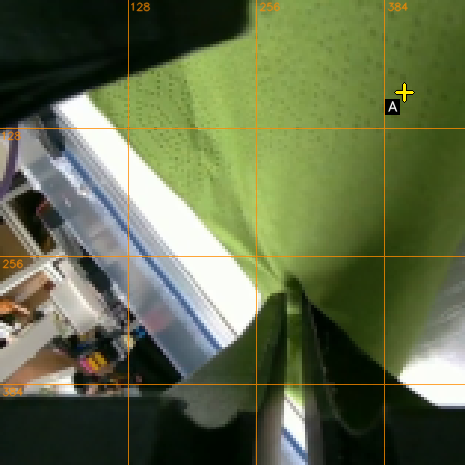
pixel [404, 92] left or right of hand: Right
